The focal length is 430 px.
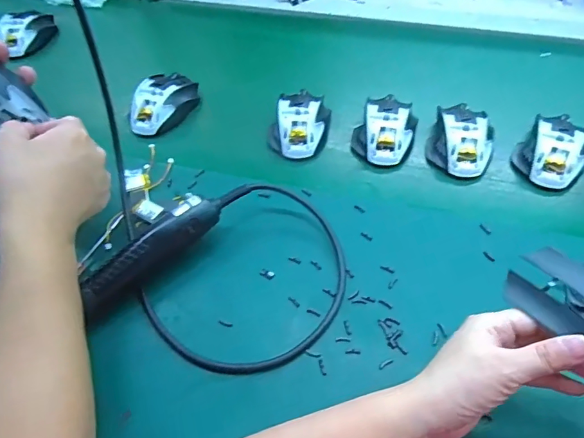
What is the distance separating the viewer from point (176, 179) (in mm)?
517

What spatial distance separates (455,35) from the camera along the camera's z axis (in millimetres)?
692

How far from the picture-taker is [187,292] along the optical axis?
1.359 ft

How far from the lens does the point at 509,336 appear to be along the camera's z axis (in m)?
0.293

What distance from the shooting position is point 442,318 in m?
0.392

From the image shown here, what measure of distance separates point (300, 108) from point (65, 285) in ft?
1.090

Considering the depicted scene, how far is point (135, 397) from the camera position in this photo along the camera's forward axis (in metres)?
0.353

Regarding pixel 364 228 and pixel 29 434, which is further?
pixel 364 228

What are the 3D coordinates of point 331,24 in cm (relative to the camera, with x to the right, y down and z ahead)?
(6.6, -32.8, 72.8)

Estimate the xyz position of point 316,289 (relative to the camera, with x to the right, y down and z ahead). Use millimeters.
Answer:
(24, 68, 418)

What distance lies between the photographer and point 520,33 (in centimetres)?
68.3

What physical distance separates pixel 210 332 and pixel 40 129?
0.855 feet

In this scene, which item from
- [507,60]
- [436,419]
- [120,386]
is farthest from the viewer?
[507,60]

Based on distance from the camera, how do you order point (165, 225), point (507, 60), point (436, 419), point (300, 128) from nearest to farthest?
1. point (436, 419)
2. point (165, 225)
3. point (300, 128)
4. point (507, 60)

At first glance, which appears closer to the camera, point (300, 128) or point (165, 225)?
point (165, 225)

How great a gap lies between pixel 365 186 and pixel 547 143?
0.210 meters

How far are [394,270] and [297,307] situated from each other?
0.102 meters

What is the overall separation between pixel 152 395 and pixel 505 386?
265 millimetres

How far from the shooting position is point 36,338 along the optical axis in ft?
1.028

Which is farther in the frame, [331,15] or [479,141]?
[331,15]

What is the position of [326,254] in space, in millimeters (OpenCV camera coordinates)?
(35, 35, 438)

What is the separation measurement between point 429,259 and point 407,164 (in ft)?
0.467

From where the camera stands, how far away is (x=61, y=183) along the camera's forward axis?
0.373 meters
